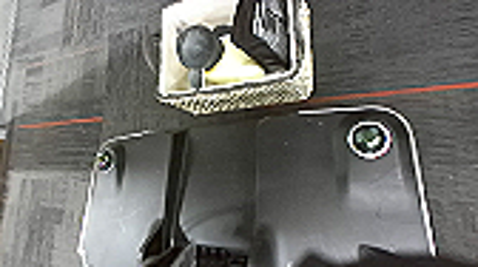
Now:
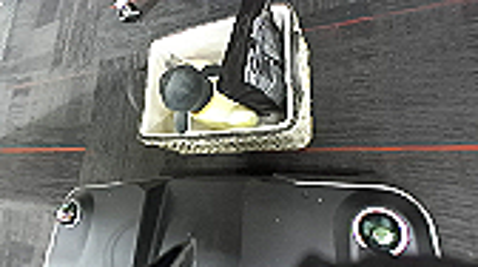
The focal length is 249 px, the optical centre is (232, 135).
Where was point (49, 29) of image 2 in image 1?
[55, 8]
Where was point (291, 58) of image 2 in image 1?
[294, 14]
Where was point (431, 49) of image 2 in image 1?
[421, 1]
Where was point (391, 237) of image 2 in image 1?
[377, 140]
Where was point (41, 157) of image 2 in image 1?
[61, 130]
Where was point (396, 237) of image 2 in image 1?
[382, 140]
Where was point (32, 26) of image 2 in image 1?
[40, 6]
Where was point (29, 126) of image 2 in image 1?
[46, 102]
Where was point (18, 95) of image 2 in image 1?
[32, 74]
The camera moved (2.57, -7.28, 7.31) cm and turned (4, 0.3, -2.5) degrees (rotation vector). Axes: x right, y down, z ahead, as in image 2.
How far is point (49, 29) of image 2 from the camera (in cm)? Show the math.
Same point in image 1: (55, 8)
Lens distortion: small
With the camera's turn undone = (55, 8) rotated by (-4, -0.3, 2.5) degrees = (64, 21)
Shift in x = 64 - 49 = 15 px
Pixels from centre = 64 - 232 = -168 px
Depth = (focal length * move right - pixels from centre * move ahead) / shift = (249 * 2.57 - (-168) * 7.31) / 15 = (639.93 - (-1228.08)) / 15 = 1868.01 / 15 = 124.5 cm
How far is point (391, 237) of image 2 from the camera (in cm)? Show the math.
Same point in image 1: (377, 140)
Lens distortion: small
With the camera's turn undone = (377, 140) rotated by (-4, -0.3, 2.5) degrees = (375, 164)
Shift in y = 164 - 237 = -73 px
Pixels from centre = 164 - 135 = 29 px
Depth = (focal length * move down - pixels from centre * move ahead) / shift = (249 * (-7.28) - 29 * 7.31) / (-73) = (-1812.72 - 211.99) / (-73) = -2024.71 / (-73) = 27.7 cm
